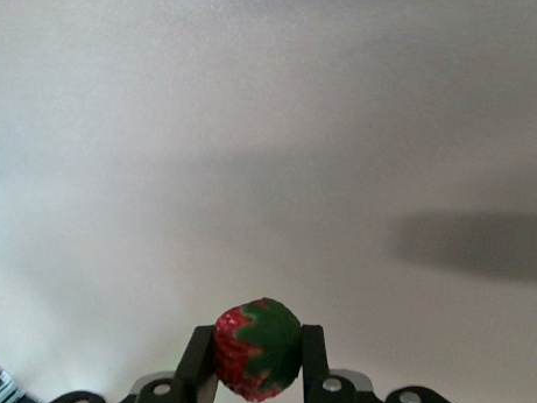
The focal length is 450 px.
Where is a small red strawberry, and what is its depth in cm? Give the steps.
Location: (258, 334)
Opposite edges: (258, 301), (258, 401)
Size in pixels = 401 − 301 = 100 px
True size ≈ 3.1 cm
Distance = focal length × true size ÷ size in pixels = 450 × 3.1 ÷ 100 = 13.9 cm
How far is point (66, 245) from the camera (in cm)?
41.3
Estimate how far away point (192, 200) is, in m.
0.262
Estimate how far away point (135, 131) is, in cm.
25.4
